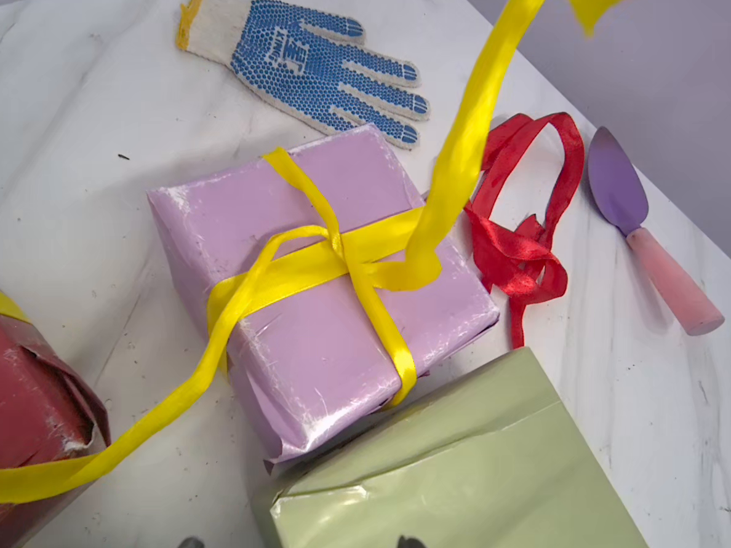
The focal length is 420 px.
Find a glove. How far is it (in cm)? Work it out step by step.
Pixel: (291, 49)
Opposite edges: (177, 37), (419, 95)
Apparent span = sqrt((419 - 177)^2 + (95 - 37)^2) = 249 px
True span: about 21.8 cm
Distance = focal length * true span / apparent span = 420 * 21.8 / 249 = 36.8 cm
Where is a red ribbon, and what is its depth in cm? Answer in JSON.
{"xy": [517, 262], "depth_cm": 34.4}
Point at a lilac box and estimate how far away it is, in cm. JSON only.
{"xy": [312, 374], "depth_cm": 18.3}
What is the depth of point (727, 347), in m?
0.38
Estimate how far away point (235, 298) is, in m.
0.18
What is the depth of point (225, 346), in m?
0.20
